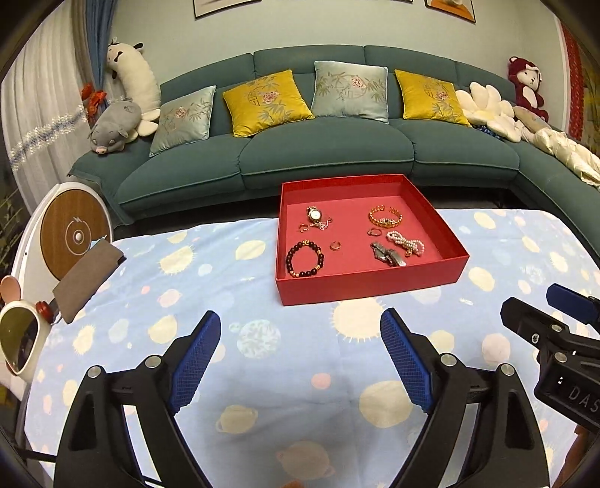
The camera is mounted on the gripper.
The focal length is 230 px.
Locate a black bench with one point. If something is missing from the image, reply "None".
None
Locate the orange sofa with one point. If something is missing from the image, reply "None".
None
I need to know if the gold watch is closer than 100 cm to the camera. If something is missing from the image, reply "None".
Yes.
Give the pixel coordinates of the green sofa. If something is missing from the image, reply "None".
(325,150)
Can you tell how far the silver watch is from the camera, in cm? If something is missing from the image, reply "None".
From where the picture was taken, the silver watch is about 30.4 cm away.
What's the depth of the surface at (143,139) in this frame, in cm?
By my estimate, the surface at (143,139) is 106.5 cm from the camera.
